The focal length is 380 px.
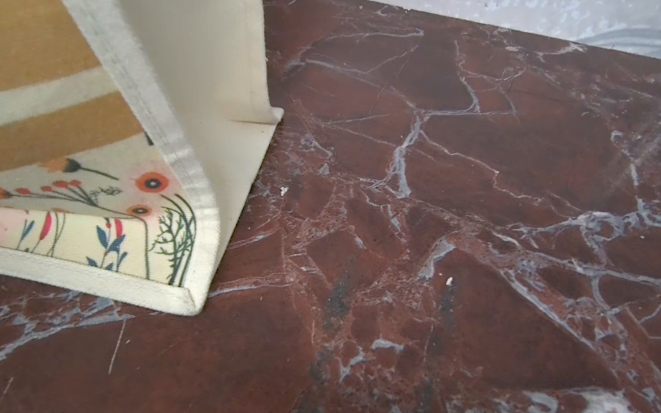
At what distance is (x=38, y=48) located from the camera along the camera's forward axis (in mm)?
105

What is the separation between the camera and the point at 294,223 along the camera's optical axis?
210 mm

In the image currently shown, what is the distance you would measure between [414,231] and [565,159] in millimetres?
137

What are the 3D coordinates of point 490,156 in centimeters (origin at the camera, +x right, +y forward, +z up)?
(11.0, 26.0, 3.2)

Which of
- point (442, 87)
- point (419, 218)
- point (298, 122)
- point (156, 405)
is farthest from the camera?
point (442, 87)

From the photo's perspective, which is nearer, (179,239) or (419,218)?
(179,239)

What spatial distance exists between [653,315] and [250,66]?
24.9 cm

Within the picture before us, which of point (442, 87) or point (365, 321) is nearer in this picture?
point (365, 321)

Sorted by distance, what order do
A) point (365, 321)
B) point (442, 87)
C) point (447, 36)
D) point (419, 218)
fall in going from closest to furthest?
point (365, 321) → point (419, 218) → point (442, 87) → point (447, 36)

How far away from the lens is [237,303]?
0.587ft

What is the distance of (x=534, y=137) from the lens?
27.7cm

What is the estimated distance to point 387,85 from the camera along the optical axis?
29.7cm

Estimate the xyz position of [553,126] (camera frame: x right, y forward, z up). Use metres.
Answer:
(0.169, 0.287, 0.056)

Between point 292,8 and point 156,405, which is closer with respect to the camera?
point 156,405

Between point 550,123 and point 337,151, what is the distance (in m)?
0.171

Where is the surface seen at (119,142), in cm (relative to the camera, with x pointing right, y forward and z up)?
(-7.3, 13.8, 2.0)

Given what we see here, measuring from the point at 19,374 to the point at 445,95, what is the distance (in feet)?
0.959

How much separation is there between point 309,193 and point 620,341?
0.584ft

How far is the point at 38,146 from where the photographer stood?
0.423 ft

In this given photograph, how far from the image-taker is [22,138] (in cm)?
12.4

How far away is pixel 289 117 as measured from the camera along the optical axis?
263 millimetres

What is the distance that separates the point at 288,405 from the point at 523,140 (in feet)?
0.760

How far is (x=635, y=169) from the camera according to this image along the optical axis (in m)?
0.267
